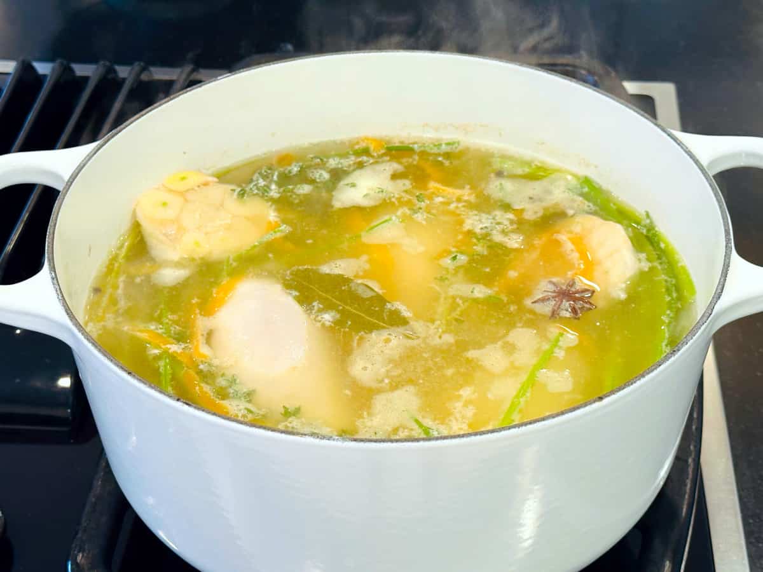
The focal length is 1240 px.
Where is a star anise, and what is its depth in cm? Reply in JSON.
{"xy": [567, 299], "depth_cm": 56.8}
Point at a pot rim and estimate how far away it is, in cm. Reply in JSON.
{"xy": [419, 439], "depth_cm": 40.4}
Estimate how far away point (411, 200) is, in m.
0.643
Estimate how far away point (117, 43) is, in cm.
81.3
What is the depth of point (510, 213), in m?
0.631
